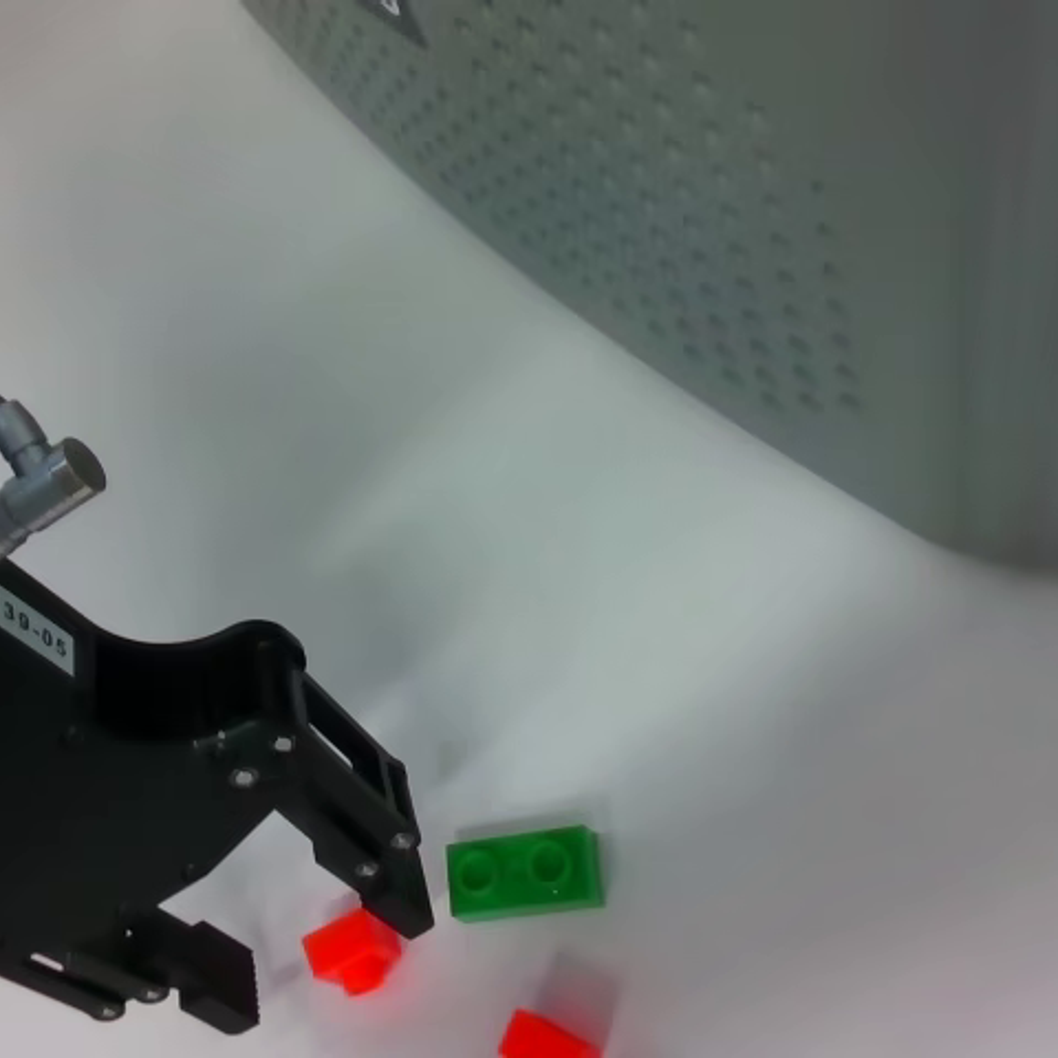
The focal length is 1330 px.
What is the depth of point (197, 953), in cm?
26.9
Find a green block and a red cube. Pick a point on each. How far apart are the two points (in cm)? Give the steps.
Green block: at (525, 871), depth ~ 28.0 cm
Red cube: at (353, 955), depth ~ 28.2 cm
Gap across the image ~ 4.0 cm
Depth gap = 28.2 - 28.0 = 0.2 cm
Total distance = sqrt(gap across the image**2 + depth gap**2) = sqrt(4.0**2 + 0.2**2) = 4.0 cm
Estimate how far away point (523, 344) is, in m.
0.34
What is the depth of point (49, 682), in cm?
19.8
